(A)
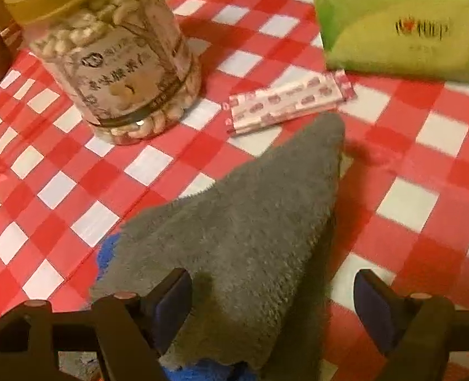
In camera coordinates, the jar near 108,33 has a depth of 8.8 inches.
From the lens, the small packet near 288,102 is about 10.5 inches away.
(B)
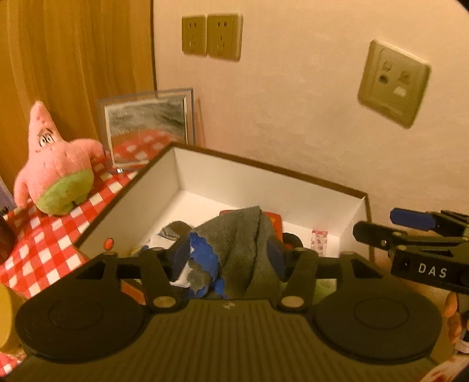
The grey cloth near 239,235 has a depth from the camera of 12.3 inches.
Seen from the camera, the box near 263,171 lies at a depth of 13.3 inches.
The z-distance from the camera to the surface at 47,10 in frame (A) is 8.0 inches.
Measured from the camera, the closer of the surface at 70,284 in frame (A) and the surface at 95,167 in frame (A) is the surface at 70,284 in frame (A).
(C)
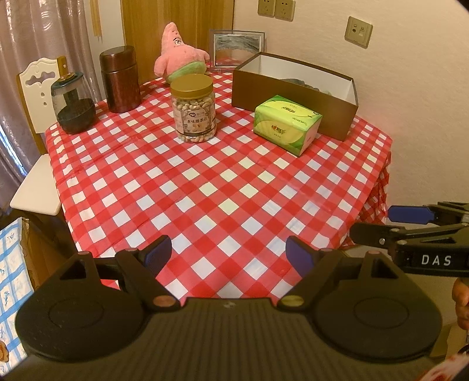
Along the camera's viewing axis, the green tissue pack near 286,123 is 17.3 inches out.
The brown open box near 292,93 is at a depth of 19.9 inches.
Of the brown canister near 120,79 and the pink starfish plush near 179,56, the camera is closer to the brown canister.
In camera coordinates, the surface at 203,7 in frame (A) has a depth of 14.8 inches.
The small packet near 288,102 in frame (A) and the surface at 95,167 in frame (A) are 5.8 inches apart.
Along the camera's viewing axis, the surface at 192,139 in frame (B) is 18.7 inches out.
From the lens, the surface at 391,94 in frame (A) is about 9.9 inches away.
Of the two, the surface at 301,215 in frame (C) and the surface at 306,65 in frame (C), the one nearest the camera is the surface at 301,215 in frame (C).
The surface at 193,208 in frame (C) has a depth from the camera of 15.0 inches.
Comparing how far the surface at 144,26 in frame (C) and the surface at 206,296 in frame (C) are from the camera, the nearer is the surface at 206,296 in frame (C).
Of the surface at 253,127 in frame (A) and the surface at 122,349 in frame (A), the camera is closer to the surface at 122,349 in frame (A).
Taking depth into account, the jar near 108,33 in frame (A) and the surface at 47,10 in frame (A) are 1.6 inches apart.
